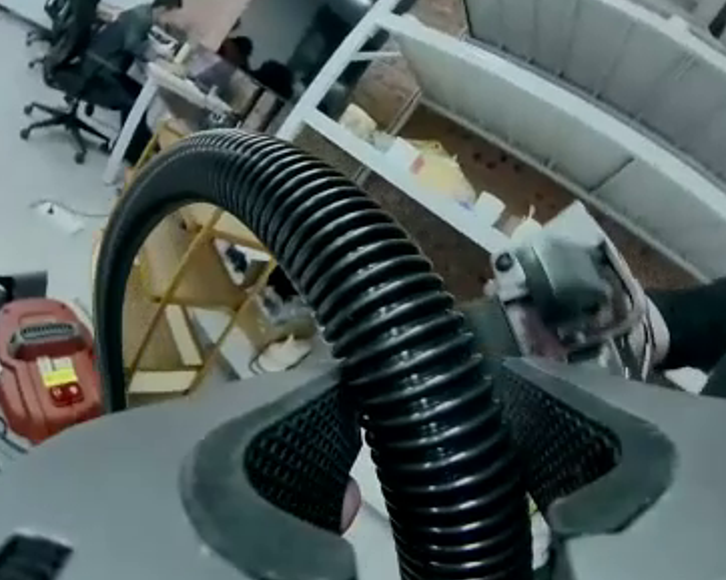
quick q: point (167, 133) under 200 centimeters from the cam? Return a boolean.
true
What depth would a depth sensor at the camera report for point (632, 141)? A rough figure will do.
53 centimeters from the camera.
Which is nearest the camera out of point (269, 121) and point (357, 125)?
Point (357, 125) is nearer.
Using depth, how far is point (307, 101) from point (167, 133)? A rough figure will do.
Just about 54 centimeters.
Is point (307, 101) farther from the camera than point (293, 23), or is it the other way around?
Point (293, 23) lies farther out.
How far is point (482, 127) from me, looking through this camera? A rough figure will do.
Close to 123 centimeters.
